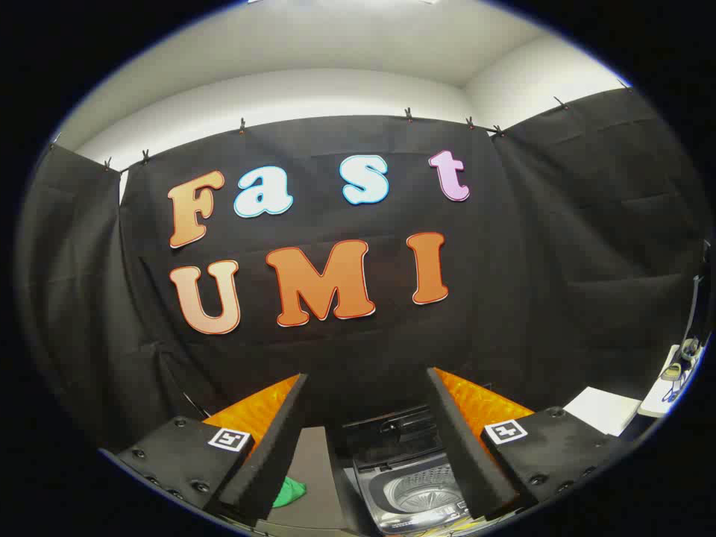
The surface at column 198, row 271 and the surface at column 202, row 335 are 0.30 meters apart.
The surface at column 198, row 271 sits 0.79 meters from the camera.
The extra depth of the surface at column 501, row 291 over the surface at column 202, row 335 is 0.24 meters.
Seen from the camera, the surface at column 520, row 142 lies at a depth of 0.94 meters.
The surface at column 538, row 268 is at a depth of 0.99 meters.
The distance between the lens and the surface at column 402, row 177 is 0.97 meters.
